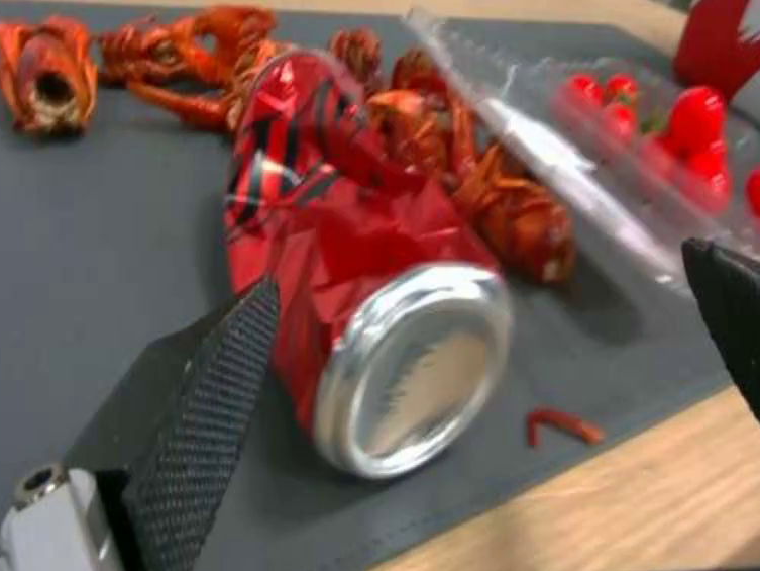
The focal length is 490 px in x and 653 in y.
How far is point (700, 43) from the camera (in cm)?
46.8
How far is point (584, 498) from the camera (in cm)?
13.9
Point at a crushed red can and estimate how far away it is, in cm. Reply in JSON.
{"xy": [395, 313], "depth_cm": 10.9}
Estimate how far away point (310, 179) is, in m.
0.173
